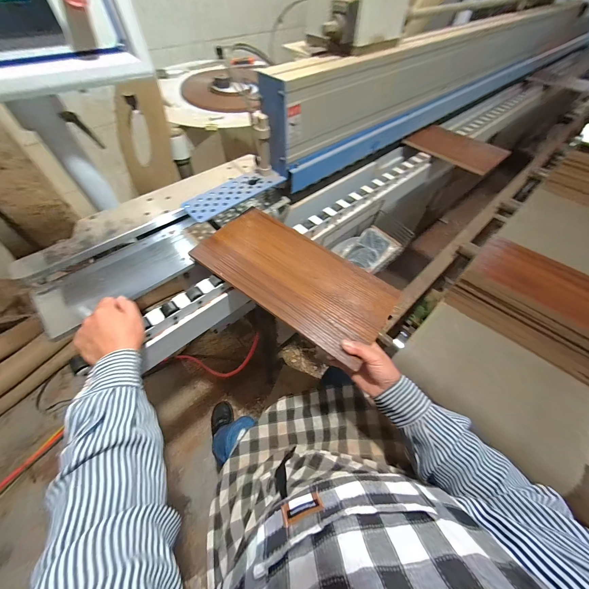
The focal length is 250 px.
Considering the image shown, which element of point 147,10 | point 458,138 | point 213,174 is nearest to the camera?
point 213,174

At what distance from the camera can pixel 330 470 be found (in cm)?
46.5

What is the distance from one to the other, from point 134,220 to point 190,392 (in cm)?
95.4

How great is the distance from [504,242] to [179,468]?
1.442 m

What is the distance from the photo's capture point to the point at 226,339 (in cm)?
141.1

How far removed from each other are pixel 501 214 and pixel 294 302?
127.0cm

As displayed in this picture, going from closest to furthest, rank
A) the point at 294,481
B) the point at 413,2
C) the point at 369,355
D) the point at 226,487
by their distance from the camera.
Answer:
1. the point at 369,355
2. the point at 294,481
3. the point at 226,487
4. the point at 413,2

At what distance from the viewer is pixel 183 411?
3.817 feet

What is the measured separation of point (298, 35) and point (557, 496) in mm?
1011

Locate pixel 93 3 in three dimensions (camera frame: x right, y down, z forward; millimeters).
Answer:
(-317, -460, 392)

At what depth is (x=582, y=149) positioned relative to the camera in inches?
43.77

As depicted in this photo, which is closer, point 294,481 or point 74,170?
point 294,481

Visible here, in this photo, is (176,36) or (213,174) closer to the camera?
(213,174)

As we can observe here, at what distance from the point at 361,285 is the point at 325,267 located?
0.260 ft

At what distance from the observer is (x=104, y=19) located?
407 mm

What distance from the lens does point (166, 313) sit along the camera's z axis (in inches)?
17.33

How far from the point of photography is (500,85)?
1237 millimetres

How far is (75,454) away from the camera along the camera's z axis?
263mm

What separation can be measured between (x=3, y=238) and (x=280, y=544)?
7.425ft

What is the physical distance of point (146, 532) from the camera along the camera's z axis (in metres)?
0.259

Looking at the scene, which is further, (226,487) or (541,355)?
(541,355)

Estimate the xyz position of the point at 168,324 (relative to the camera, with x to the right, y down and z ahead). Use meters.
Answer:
(-0.227, 0.053, 0.446)

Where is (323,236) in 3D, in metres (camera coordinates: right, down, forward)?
(0.071, -0.142, 0.609)
